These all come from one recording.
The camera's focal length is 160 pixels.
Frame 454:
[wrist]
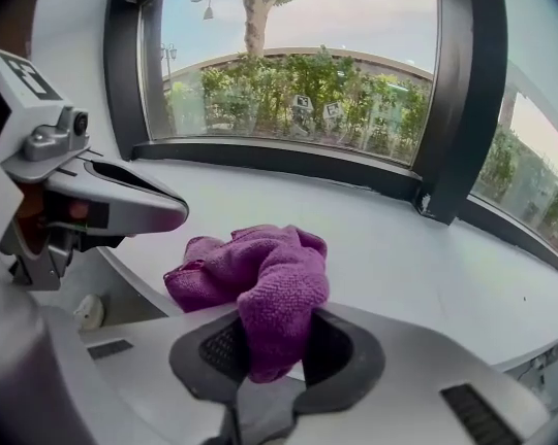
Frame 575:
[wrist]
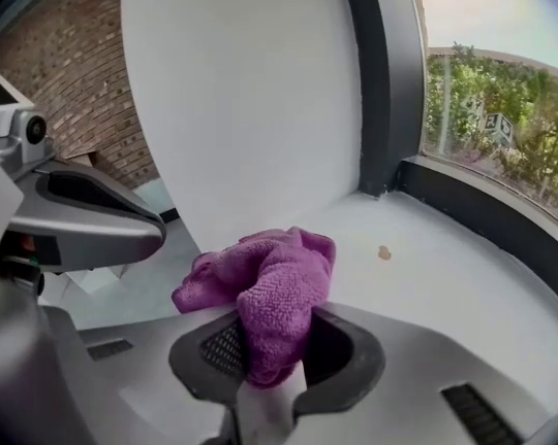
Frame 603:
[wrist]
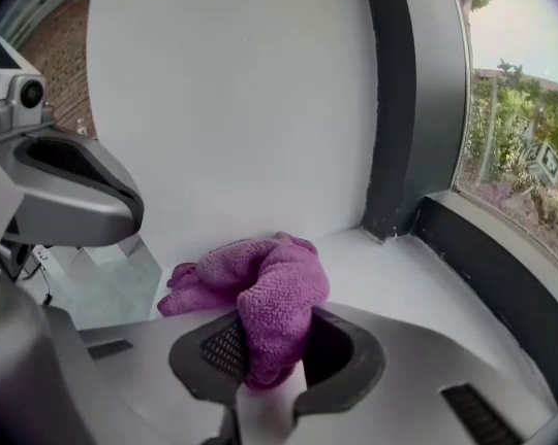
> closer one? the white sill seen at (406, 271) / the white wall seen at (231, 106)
the white wall
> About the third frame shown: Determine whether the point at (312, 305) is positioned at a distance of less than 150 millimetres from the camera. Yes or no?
yes
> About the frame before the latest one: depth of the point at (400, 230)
approx. 155 millimetres
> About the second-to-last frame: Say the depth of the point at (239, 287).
approx. 108 millimetres
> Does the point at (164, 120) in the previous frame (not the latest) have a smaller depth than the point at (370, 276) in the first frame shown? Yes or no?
yes
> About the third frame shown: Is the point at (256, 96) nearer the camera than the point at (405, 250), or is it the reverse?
the point at (256, 96)
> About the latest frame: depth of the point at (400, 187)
approx. 117 millimetres
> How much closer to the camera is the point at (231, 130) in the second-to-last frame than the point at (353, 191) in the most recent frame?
32 millimetres
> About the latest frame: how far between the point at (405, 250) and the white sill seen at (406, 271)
approx. 30 millimetres
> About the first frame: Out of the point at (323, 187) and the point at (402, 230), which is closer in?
the point at (402, 230)
